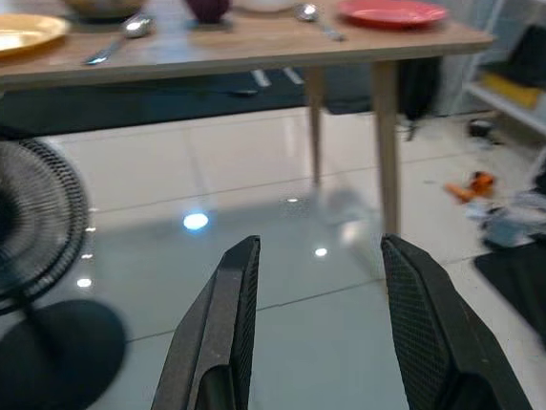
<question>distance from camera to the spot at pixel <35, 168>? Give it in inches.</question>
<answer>Depth: 24.9 in.</answer>
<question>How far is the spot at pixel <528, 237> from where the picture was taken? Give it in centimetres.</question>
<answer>That's 120.4 cm.</answer>
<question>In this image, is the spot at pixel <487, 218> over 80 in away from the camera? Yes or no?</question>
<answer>No.</answer>
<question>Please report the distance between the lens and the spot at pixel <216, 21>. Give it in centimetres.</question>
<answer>64.7 cm from the camera.</answer>
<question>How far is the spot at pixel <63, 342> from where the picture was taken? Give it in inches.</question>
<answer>The depth is 35.5 in.</answer>
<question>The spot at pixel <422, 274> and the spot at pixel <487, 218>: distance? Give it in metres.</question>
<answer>Best guess: 1.370 m.</answer>
